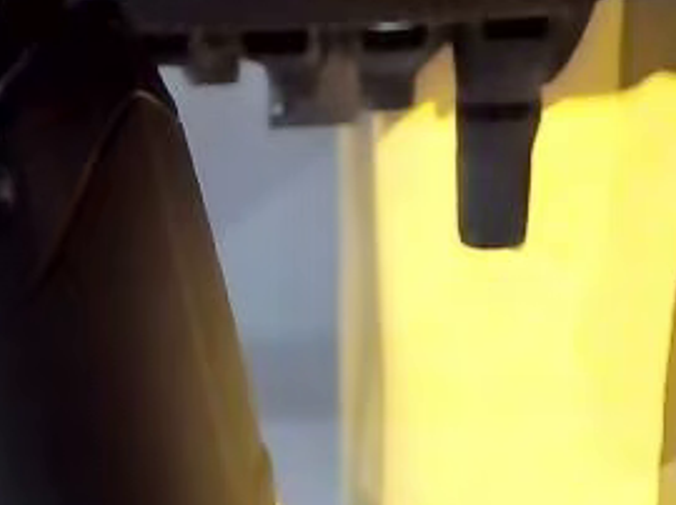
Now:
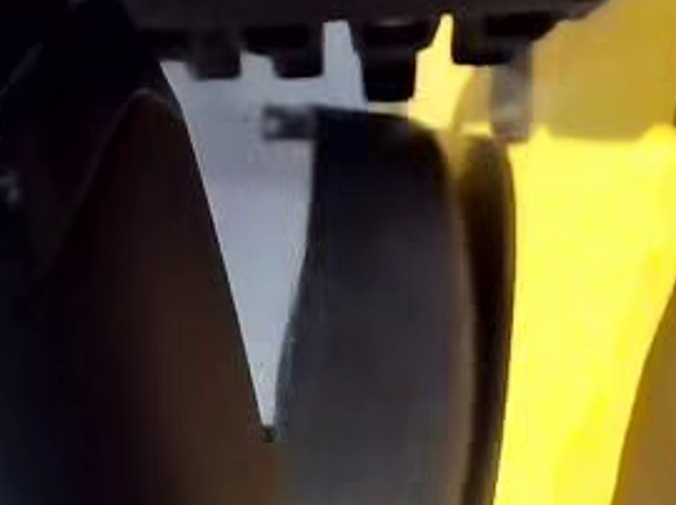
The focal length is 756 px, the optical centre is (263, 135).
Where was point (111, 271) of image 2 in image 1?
on the gripper
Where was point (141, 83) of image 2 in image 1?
on the gripper
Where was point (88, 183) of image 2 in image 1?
on the gripper
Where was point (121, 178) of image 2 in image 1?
on the gripper
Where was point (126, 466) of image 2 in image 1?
on the gripper
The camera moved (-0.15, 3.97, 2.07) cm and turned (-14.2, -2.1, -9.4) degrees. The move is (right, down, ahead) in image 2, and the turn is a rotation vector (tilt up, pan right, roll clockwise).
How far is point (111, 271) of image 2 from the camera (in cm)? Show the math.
In image 1: it moves with the camera, so can't triangulate
Estimated depth ≈ 6.8 cm
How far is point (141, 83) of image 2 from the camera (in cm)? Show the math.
In image 1: it moves with the camera, so can't triangulate
Estimated depth ≈ 7.9 cm
